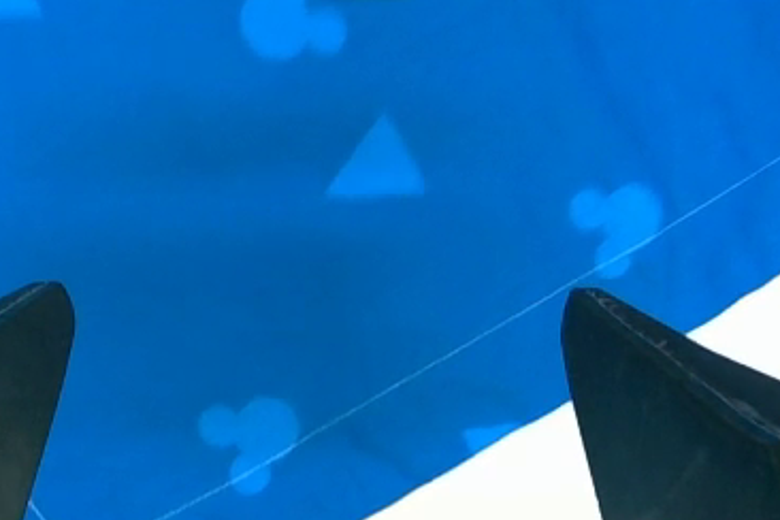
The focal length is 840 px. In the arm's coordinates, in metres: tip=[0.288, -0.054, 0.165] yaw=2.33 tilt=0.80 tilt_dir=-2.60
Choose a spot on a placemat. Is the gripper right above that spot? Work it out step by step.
Placemat: at (316, 218)
Where the gripper would land: (246, 214)
Error right in the image ≈ 0.024 m
Error up in the image ≈ -0.002 m
Image right, in the arm's axes = (cos(yaw), sin(yaw)) = (cos(2.33), sin(2.33)) = (-0.688, 0.725)
Image up, in the arm's axes = (-sin(yaw), cos(yaw)) = (-0.725, -0.688)
Move = error right × image right + error up × image up = 0.024 × (-0.688, 0.725) + (-0.002) × (-0.725, -0.688) = (-0.015, 0.019) m
Target = tip + move = (0.288, -0.054) + (-0.015, 0.019) = (0.273, -0.035) m
Distance to move = √((-0.015)² + 0.019²) = 0.024 m
Lined up (within 0.02 m)? 0.024 ≥ 0.02, so no
